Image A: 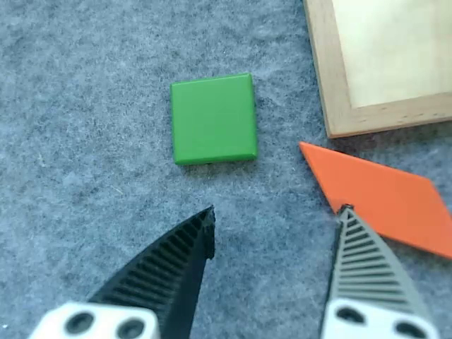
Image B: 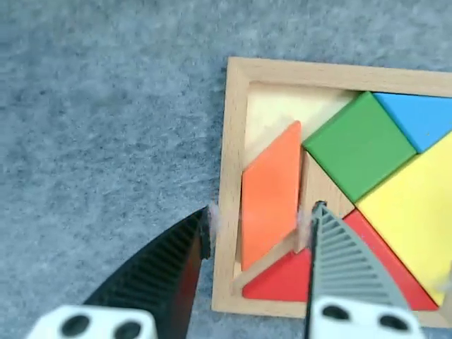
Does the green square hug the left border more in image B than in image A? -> no
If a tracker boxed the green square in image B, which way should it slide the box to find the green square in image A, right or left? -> left
